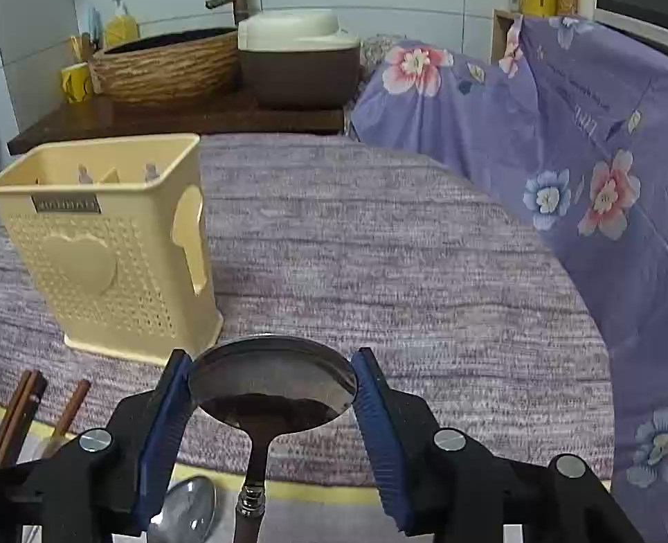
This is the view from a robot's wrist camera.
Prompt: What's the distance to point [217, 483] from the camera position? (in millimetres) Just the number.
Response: 230

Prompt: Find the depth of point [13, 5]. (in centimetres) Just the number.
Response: 67.5

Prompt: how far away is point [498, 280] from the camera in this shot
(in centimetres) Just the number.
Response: 37.3

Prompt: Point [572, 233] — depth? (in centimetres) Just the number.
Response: 70.1

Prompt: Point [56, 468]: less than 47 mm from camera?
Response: no

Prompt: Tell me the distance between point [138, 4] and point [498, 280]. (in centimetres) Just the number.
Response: 123.0

